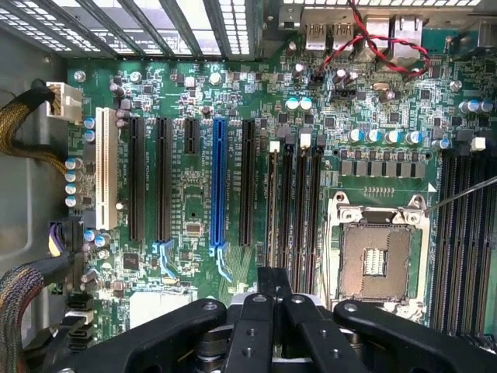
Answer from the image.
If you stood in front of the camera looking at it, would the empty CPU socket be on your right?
no
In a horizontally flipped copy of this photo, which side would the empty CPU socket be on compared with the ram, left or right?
left
